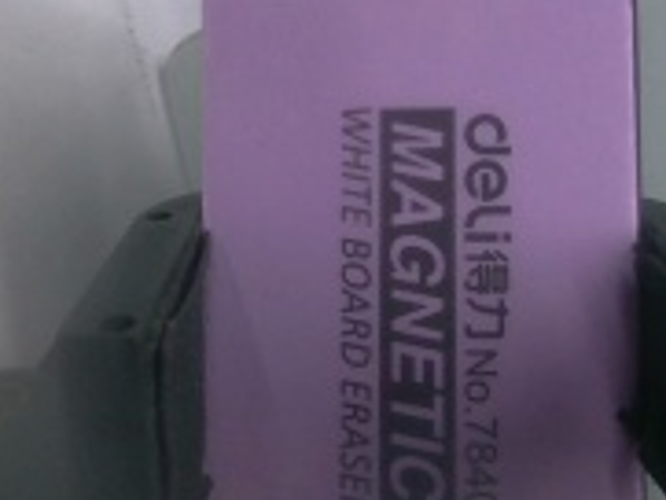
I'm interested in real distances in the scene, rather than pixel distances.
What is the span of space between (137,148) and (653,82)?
0.271 feet

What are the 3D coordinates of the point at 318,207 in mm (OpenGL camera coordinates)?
(-1, 4, -79)

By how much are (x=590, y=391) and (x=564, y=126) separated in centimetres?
2.6

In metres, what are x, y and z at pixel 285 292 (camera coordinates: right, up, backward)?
(-0.005, -0.004, -0.080)

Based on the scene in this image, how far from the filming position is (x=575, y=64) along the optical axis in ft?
0.255

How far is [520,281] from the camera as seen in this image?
0.078 meters

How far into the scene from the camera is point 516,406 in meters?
0.078

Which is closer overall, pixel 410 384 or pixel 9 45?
pixel 410 384

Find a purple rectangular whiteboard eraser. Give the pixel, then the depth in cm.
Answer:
(421,222), 7.9 cm

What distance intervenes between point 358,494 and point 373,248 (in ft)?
0.079

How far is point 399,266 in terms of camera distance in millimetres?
79

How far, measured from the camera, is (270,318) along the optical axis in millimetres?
80

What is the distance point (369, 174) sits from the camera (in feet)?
0.259

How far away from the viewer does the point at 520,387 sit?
7.8 centimetres

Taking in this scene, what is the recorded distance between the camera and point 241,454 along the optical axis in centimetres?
8.0

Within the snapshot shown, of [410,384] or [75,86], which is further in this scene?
[75,86]

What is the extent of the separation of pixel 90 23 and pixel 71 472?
0.098m
